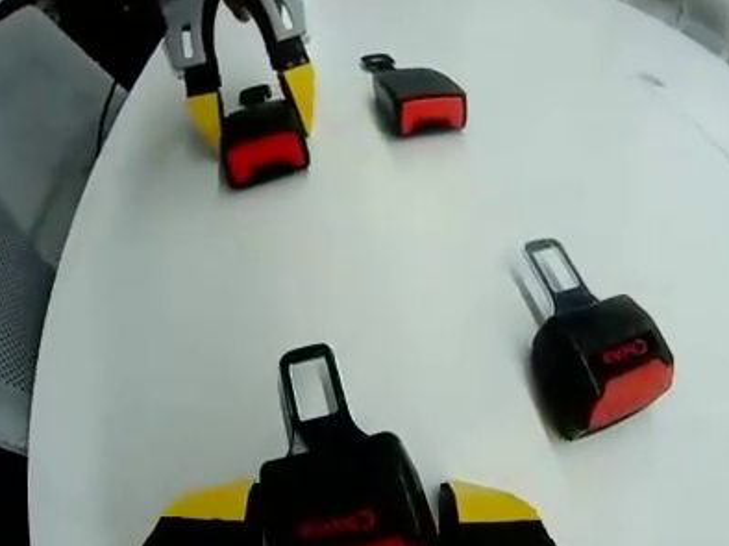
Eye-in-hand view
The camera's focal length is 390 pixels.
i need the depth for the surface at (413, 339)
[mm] 156 millimeters
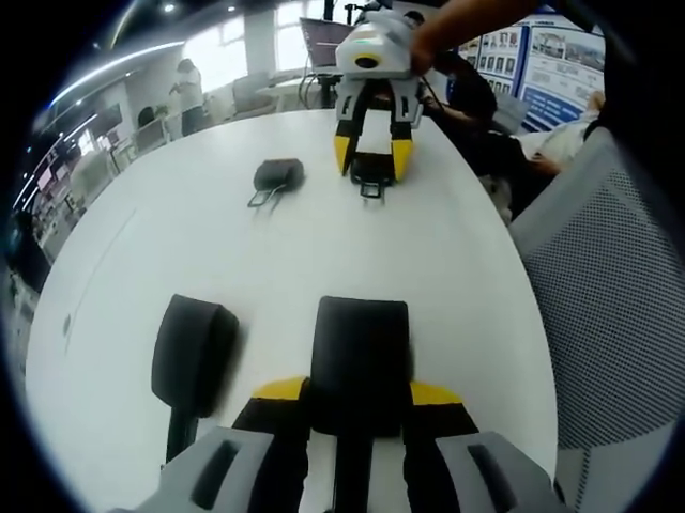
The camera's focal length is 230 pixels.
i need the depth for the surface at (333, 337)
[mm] 107 millimeters
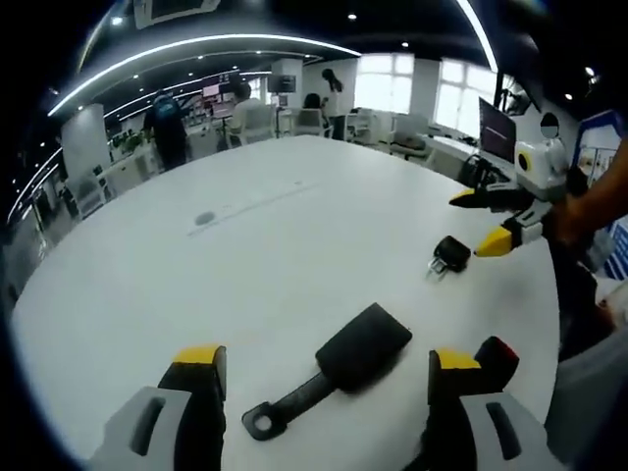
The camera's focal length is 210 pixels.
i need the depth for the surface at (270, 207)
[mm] 364 millimeters
